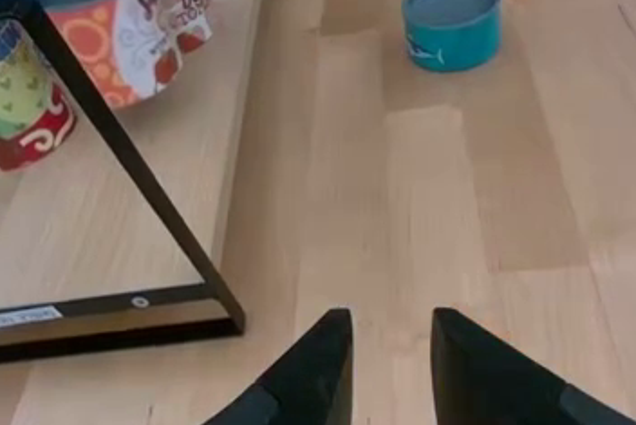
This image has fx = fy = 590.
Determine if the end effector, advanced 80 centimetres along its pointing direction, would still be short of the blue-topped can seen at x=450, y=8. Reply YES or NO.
NO
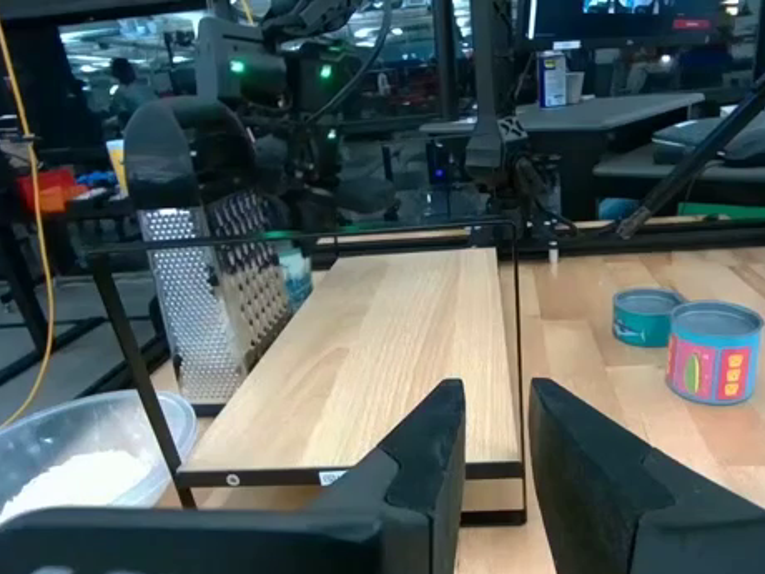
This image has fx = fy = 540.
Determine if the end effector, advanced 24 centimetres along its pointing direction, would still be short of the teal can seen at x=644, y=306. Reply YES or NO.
YES
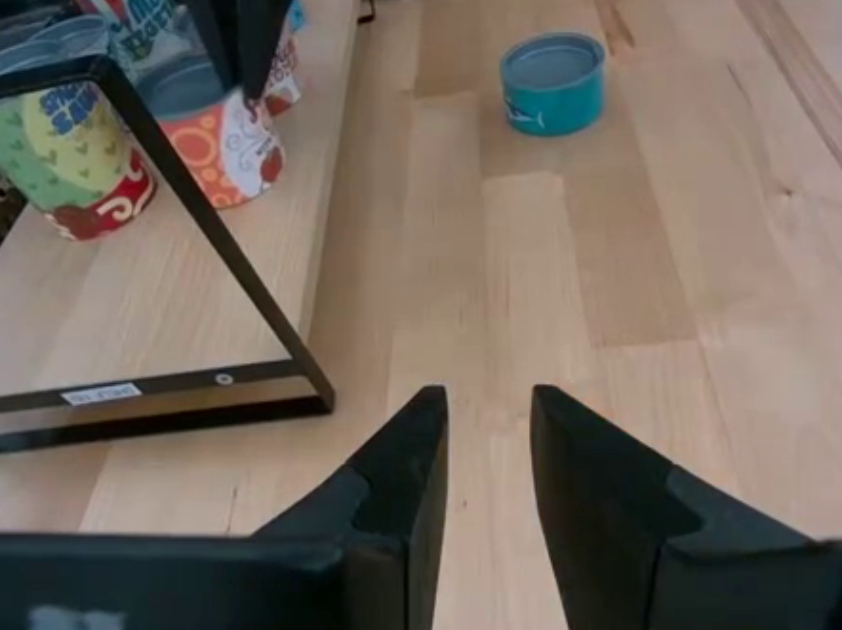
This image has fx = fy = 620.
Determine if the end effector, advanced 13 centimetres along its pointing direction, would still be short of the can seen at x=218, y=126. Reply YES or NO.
YES
